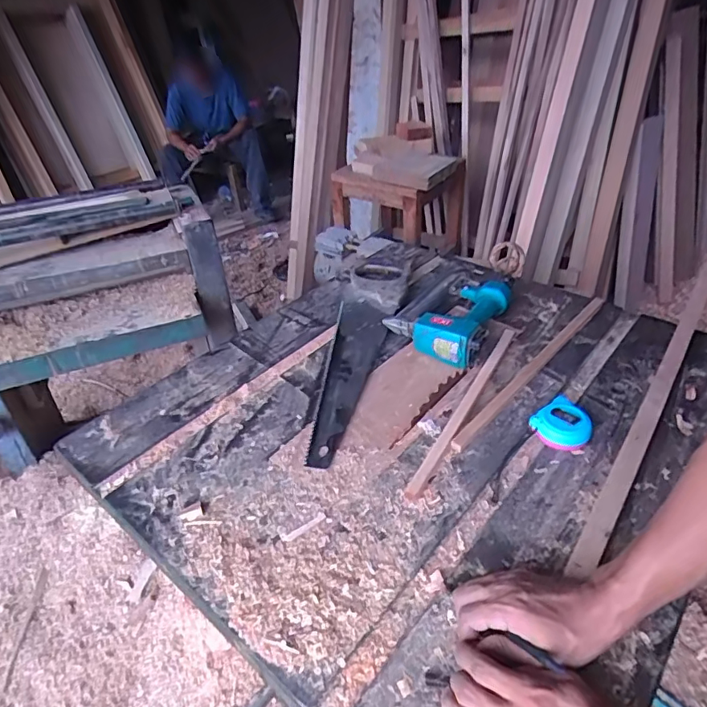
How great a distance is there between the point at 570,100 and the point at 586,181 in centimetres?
32.9

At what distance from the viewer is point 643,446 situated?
0.621m

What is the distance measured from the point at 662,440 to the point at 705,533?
302mm

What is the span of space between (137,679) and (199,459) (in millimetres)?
653

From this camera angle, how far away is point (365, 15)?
81.74 inches

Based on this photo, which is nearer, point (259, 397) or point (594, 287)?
point (259, 397)

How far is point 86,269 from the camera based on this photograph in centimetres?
125.0

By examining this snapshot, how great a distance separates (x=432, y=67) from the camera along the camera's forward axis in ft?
6.189

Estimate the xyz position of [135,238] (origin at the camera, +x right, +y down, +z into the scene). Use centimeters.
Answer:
(-59.7, -31.6, 139.0)

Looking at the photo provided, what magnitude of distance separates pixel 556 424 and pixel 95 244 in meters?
1.230

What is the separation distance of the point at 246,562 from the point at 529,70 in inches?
70.29

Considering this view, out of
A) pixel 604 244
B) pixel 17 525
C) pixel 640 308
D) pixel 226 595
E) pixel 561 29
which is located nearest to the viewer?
pixel 226 595

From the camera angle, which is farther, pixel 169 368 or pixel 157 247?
pixel 169 368

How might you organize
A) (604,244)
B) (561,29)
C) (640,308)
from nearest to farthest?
(561,29), (604,244), (640,308)

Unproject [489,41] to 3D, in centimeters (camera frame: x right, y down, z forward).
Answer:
(52.1, -119.3, 194.0)

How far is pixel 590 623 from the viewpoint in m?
0.407

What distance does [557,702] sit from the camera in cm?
37.1

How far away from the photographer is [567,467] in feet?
2.028

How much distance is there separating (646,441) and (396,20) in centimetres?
179.8

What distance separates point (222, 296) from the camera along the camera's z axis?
136.1 centimetres

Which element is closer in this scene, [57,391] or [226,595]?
[226,595]

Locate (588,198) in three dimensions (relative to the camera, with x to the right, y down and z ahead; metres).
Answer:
(0.774, -0.509, 1.672)

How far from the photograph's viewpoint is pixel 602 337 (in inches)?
32.89
